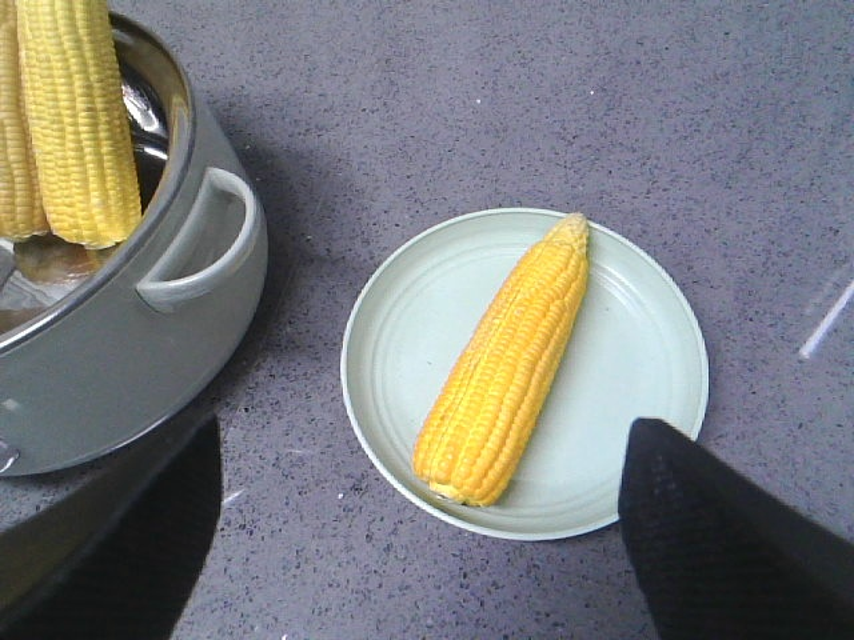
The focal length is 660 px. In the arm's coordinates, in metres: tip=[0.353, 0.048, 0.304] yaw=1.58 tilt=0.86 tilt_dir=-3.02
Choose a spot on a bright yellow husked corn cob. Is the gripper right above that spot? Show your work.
Bright yellow husked corn cob: pixel (478, 426)
Where the gripper would land: (481, 584)
Error right in the picture ≈ 0.003 m
Error up in the picture ≈ 0.067 m
Picture right, in the arm's axes = (cos(yaw), sin(yaw)) = (cos(1.58), sin(1.58)) = (-0.009, 1.000)
Picture up, in the arm's axes = (-sin(yaw), cos(yaw)) = (-1.000, -0.009)
Move = error right * picture right + error up * picture up = 0.003 * (-0.009, 1.000) + 0.067 * (-1.000, -0.009) = (-0.067, 0.002) m
New position = tip + move = (0.353, 0.048) + (-0.067, 0.002) = (0.286, 0.050) m
Distance to move = sqrt((-0.067)^2 + 0.002^2) = 0.067 m
Lined up (within 0.02 m)? 0.067 >= 0.02, so no
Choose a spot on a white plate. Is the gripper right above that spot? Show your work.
White plate: pixel (635, 363)
Where the gripper would land: (481, 584)
Error right in the picture ≈ 0.090 m
Error up in the picture ≈ 0.113 m
Picture right, in the arm's axes = (cos(yaw), sin(yaw)) = (cos(1.58), sin(1.58)) = (-0.009, 1.000)
Picture up, in the arm's axes = (-sin(yaw), cos(yaw)) = (-1.000, -0.009)
Move = error right * picture right + error up * picture up = 0.090 * (-0.009, 1.000) + 0.113 * (-1.000, -0.009) = (-0.114, 0.089) m
New position = tip + move = (0.353, 0.048) + (-0.114, 0.089) = (0.239, 0.137) m
Distance to move = sqrt((-0.114)^2 + 0.089^2) = 0.145 m
Lined up (within 0.02 m)? 0.145 >= 0.02, so no
